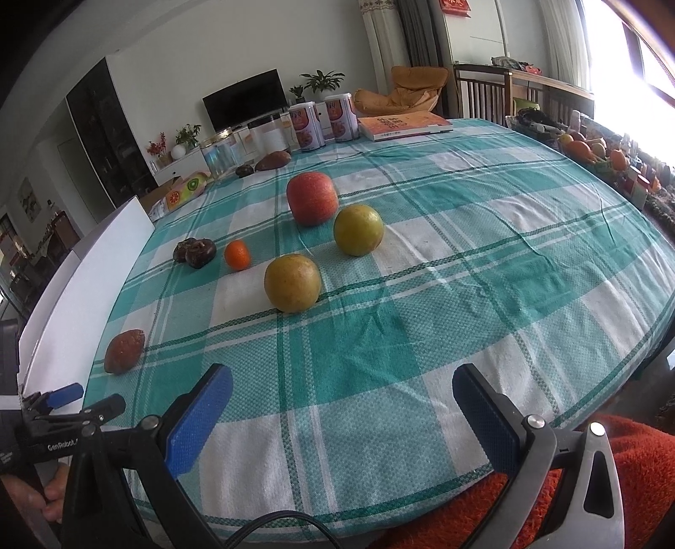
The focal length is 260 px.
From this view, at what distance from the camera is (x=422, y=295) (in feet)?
0.687

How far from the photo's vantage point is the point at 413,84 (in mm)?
1725

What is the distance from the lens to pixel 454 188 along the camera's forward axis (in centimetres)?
31.8

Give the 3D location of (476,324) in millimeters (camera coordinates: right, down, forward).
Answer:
(103, 26, 180)

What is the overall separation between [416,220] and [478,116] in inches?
88.34

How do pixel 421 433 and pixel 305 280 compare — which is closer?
pixel 421 433

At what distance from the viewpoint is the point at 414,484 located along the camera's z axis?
117 mm

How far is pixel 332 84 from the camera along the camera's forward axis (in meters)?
2.145

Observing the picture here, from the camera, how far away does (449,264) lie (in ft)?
0.744

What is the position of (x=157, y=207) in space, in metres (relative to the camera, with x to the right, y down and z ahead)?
(-0.472, -0.213, 0.519)

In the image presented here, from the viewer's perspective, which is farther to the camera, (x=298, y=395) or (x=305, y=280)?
(x=305, y=280)

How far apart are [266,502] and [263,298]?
0.597 feet

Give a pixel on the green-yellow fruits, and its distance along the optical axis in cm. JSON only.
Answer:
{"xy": [292, 283], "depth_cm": 20.1}

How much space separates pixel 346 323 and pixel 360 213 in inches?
4.05

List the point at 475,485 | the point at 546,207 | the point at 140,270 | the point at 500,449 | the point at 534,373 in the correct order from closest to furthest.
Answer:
1. the point at 500,449
2. the point at 475,485
3. the point at 534,373
4. the point at 546,207
5. the point at 140,270

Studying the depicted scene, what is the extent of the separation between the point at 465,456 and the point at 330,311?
0.153 m

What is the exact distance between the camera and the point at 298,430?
0.501 ft

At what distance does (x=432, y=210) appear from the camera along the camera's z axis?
0.290 m
